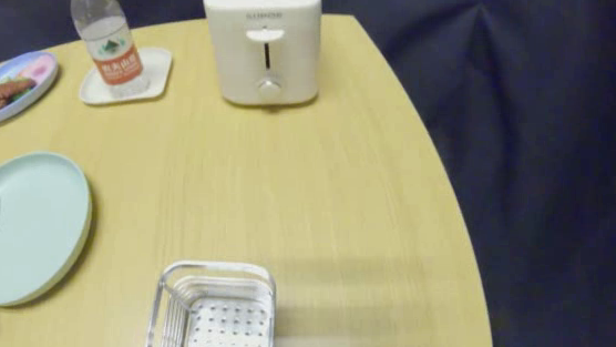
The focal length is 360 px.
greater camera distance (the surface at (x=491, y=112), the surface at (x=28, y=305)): surface at (x=491, y=112)
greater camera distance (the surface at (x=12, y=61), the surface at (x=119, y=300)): surface at (x=12, y=61)
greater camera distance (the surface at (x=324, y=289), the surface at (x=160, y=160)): surface at (x=160, y=160)
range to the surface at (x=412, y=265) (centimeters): 33.6
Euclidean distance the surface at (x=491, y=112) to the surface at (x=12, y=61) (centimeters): 106.8
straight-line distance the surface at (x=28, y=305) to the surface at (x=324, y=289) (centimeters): 30.2
